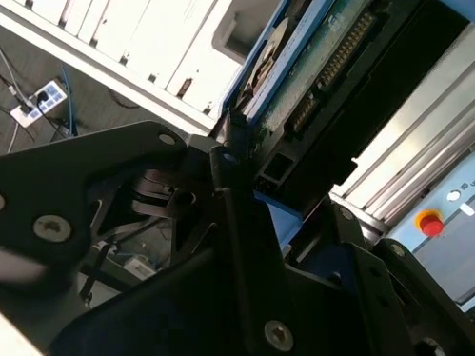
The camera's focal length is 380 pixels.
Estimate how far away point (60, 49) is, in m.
0.459
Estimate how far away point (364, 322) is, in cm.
7.9
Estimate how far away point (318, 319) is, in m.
0.081
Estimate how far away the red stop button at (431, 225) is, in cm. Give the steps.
Physical size ≈ 3.2 cm
Opposite edges: (423, 217), (440, 234)
Size in the image = √((440 - 423)² + (234 - 217)²) = 24 px
Depth = focal length × physical size / size in the image = 380 × 3.2 / 24 = 50.7 cm
